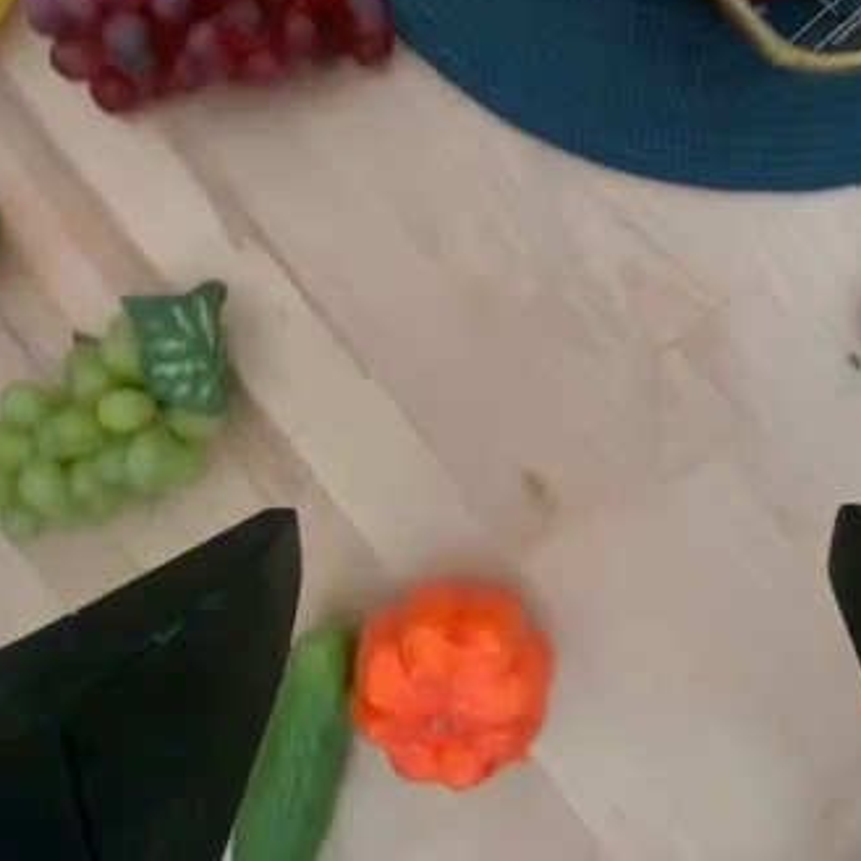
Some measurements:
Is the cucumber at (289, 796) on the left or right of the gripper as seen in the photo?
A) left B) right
A
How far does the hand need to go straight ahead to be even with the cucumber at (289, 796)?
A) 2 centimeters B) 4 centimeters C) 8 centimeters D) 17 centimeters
D
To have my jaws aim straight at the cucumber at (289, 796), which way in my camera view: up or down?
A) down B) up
A
